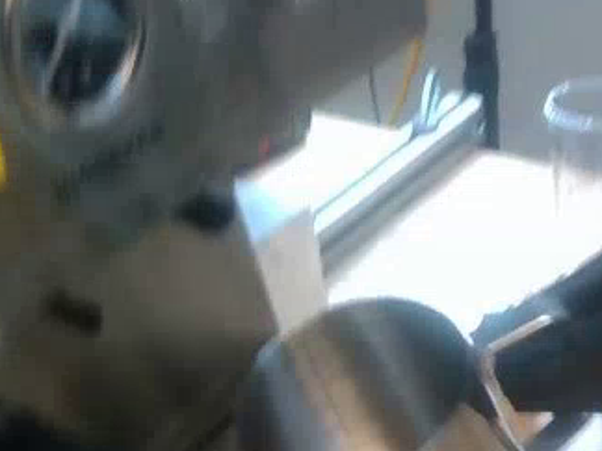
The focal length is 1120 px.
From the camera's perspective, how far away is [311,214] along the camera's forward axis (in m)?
0.615

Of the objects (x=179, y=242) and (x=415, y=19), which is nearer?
(x=415, y=19)

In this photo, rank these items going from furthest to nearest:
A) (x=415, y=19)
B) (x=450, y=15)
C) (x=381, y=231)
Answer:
1. (x=450, y=15)
2. (x=381, y=231)
3. (x=415, y=19)

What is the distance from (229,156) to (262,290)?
0.220m

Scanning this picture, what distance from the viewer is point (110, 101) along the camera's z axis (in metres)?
0.285

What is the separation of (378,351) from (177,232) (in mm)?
162

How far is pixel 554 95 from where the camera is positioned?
1.994 ft

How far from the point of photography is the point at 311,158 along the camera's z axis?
0.829 metres

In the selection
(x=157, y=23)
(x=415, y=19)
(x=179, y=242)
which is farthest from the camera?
(x=179, y=242)

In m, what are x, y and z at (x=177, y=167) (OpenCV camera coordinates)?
(-0.033, -0.016, 0.309)

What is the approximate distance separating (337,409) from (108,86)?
0.401 ft

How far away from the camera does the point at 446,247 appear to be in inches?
27.84

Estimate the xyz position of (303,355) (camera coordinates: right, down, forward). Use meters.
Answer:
(0.001, 0.041, 0.353)

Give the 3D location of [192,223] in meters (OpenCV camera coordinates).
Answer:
(-0.039, -0.001, 0.406)

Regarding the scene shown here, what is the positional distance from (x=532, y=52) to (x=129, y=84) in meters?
1.183

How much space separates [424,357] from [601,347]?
0.052m

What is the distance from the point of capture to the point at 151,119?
11.72 inches

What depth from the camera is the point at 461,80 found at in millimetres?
1222

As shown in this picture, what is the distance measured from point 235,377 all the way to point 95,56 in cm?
27.9

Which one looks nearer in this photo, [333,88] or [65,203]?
[65,203]

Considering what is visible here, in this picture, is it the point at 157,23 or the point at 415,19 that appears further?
the point at 415,19

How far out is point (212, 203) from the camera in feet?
1.307

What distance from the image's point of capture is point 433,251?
70.5 centimetres
